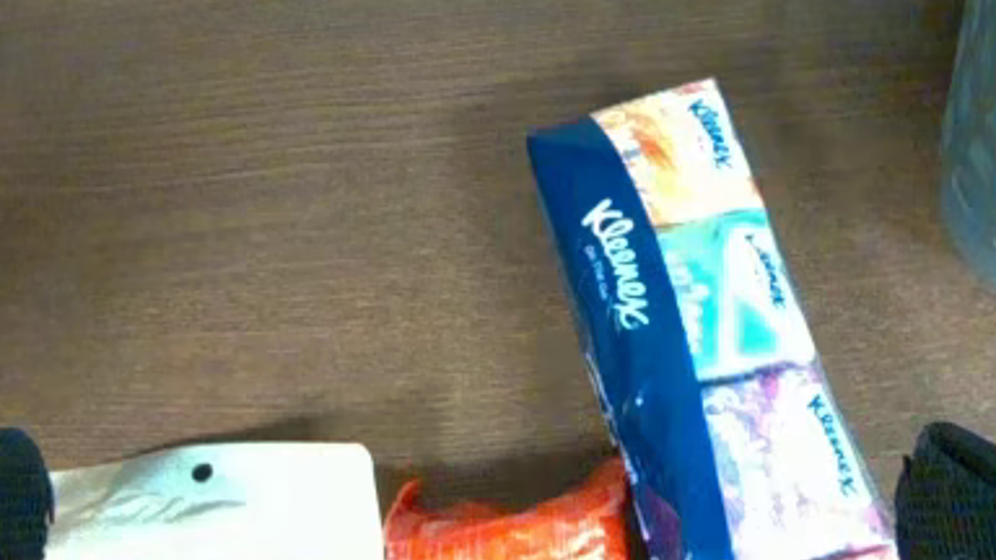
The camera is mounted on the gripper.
offset from gripper axis to the glossy tissue pack near (758, 504) = Right: 7.6cm, down: 11.9cm.
fingertip plane to the glossy tissue pack near (758, 504) = 10.6cm.
